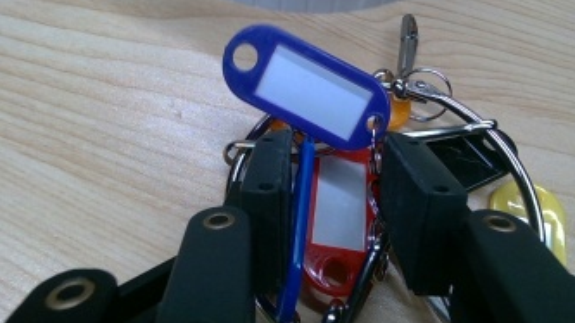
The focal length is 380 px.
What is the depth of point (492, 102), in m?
0.135
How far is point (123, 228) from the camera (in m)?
0.105
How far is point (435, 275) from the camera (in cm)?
7.2
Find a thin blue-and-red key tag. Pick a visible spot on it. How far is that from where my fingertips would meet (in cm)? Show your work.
Where the fingertips would meet: pixel (336, 172), depth ≈ 11.2 cm
Thin blue-and-red key tag: pixel (301, 85), depth ≈ 8.8 cm
Ahead = object depth - fingertip depth = 8.8 - 11.2 = -2.4 cm
Right of the fingertips ≈ -1.0 cm
Down from the fingertips ≈ -2.2 cm
Straight-line distance = sqrt(ahead^2 + right^2 + down^2) = sqrt((-2.4)^2 + (-1.0)^2 + (-2.2)^2) = 3.4 cm
